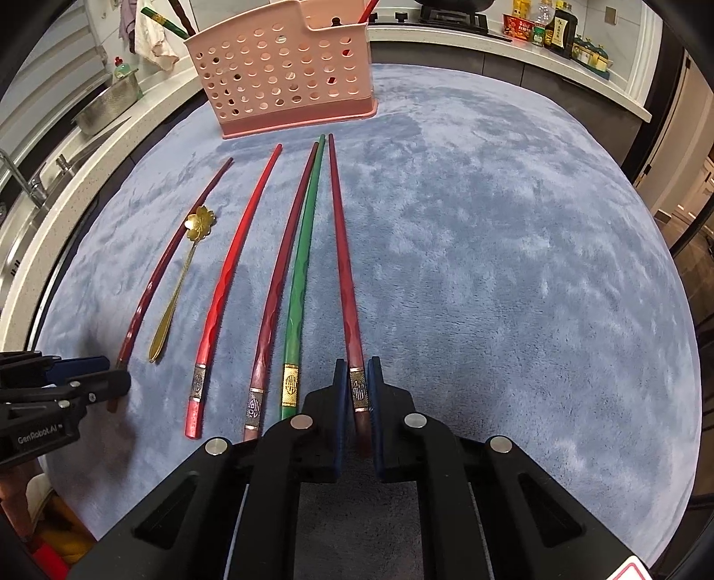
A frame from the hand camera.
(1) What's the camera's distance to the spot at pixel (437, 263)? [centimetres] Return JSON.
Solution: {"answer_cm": 14.4}
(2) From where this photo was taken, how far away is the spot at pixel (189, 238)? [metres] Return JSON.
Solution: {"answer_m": 0.177}
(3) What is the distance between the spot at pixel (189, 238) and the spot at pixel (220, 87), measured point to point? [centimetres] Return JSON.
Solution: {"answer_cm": 18.2}
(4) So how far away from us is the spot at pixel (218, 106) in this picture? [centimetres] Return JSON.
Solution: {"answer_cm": 22.6}
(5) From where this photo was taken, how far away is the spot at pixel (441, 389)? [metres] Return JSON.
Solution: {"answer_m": 0.115}
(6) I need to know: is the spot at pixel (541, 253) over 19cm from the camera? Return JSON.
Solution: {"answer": false}
